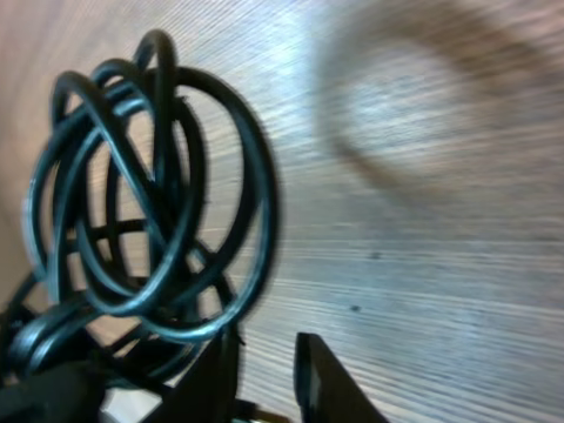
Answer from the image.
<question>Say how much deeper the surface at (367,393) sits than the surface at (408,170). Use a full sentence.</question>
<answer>Compared with the surface at (408,170), the surface at (367,393) is farther from the lens by 60 mm.</answer>
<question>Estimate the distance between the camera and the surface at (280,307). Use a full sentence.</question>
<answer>From the viewpoint of this photo, the surface at (280,307) is 237 mm away.</answer>
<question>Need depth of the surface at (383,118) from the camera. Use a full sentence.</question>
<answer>In this image, the depth of the surface at (383,118) is roughly 151 mm.</answer>
